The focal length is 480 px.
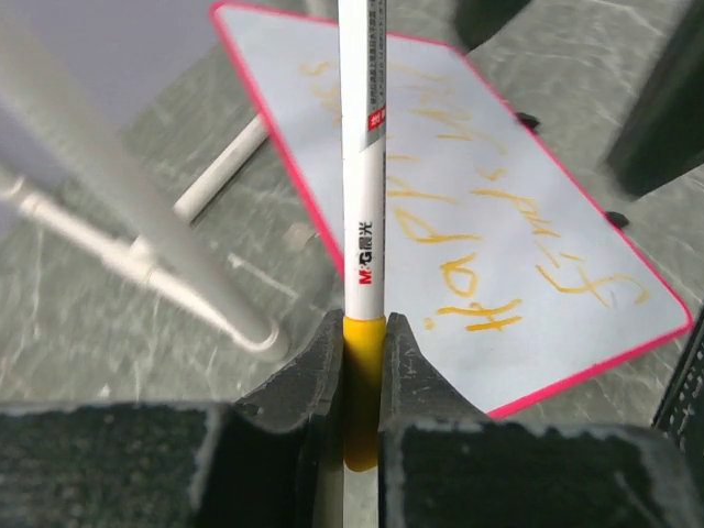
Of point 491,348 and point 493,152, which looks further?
point 493,152

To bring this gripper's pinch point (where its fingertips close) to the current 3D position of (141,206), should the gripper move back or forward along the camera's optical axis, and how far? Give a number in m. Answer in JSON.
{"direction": "forward", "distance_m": 0.102}

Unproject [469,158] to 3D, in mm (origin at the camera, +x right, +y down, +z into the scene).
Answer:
(104, -93, 414)

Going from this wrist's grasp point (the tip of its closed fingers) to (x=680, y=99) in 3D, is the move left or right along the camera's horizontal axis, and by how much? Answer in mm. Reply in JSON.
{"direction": "right", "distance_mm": 53}

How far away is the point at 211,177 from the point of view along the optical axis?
1.827ft

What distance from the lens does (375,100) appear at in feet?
0.340

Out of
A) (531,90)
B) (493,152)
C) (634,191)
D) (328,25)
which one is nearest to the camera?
(634,191)

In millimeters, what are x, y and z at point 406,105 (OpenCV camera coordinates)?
(51, -147, 437)

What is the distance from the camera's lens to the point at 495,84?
22.84 inches

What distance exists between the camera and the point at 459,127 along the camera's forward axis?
44.4 centimetres

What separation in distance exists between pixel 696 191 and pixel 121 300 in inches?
24.23

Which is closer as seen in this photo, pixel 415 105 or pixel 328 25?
pixel 415 105

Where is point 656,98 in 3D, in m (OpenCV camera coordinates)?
(0.056, -0.031, 0.083)

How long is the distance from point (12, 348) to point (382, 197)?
1.840ft

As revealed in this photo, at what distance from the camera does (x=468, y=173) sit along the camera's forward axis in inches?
15.58

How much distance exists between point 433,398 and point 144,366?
0.467m

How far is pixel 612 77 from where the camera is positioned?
552 millimetres

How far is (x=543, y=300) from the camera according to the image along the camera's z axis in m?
0.320

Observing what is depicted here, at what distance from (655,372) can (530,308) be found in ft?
0.564

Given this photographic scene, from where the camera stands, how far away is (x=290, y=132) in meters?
0.344

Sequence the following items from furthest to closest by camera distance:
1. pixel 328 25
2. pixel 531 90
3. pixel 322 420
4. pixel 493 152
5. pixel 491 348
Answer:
pixel 531 90 > pixel 328 25 > pixel 493 152 > pixel 491 348 > pixel 322 420

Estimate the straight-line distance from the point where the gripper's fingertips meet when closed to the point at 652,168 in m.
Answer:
0.088

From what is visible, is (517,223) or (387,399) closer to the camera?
(387,399)

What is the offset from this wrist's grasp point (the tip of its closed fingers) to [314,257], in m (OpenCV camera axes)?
(-0.046, -0.025, 0.359)

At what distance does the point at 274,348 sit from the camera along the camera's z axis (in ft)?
1.397

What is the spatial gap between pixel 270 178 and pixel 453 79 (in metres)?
0.239
